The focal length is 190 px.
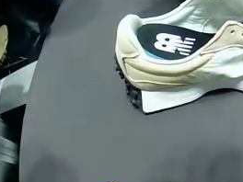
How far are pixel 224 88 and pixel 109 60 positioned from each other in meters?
0.198

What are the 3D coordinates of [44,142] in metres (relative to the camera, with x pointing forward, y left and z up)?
(0.314, 0.138, -0.079)

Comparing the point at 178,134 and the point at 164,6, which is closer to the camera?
the point at 178,134

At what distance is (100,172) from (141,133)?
0.254 feet

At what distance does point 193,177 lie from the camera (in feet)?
0.659

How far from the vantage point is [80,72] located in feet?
1.171

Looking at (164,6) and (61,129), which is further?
(164,6)

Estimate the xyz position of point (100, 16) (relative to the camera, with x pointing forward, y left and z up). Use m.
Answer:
(0.428, 0.057, 0.168)

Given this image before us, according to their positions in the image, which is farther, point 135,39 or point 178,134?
point 178,134

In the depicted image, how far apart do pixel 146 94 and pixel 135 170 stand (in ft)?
0.319

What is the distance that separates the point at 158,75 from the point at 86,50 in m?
0.220

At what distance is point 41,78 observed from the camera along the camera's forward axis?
399 mm

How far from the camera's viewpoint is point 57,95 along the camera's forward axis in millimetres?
352

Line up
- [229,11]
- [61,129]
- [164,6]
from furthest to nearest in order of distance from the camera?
[164,6]
[61,129]
[229,11]

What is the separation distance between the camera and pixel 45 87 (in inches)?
14.84

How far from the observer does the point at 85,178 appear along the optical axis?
254 millimetres

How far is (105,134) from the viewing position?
10.80 inches

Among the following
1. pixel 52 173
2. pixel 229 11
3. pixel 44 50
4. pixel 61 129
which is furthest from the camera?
pixel 44 50

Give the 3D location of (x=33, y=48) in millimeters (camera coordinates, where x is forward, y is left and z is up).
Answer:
(1766, 894, 429)

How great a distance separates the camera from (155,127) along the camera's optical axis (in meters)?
0.251

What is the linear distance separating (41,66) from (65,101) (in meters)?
0.144

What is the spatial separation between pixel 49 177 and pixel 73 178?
0.166ft

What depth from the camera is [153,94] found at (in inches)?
9.50
